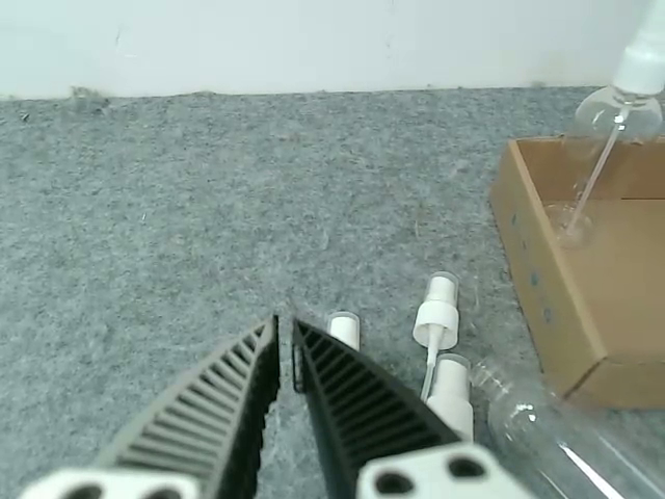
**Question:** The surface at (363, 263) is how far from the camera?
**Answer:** Close to 0.298 meters.

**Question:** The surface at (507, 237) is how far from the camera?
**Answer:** Close to 0.303 meters.

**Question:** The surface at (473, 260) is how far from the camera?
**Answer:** Close to 0.299 meters.

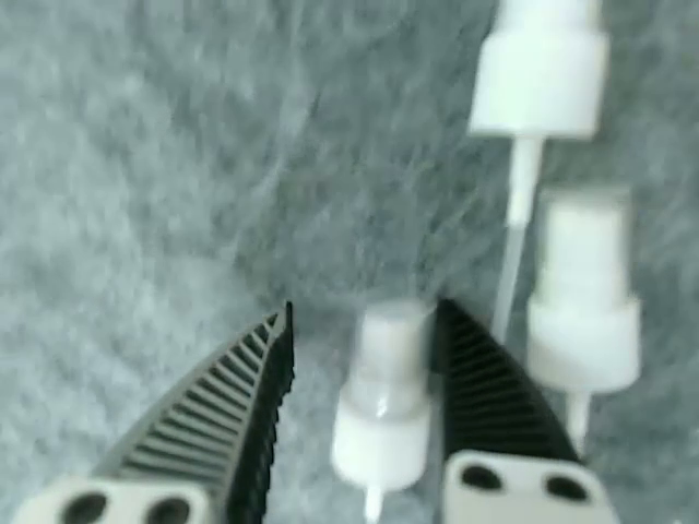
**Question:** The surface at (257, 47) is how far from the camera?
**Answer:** Close to 0.099 meters.

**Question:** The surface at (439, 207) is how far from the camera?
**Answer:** Close to 0.109 meters.

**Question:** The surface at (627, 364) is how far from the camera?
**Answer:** Close to 0.102 meters.

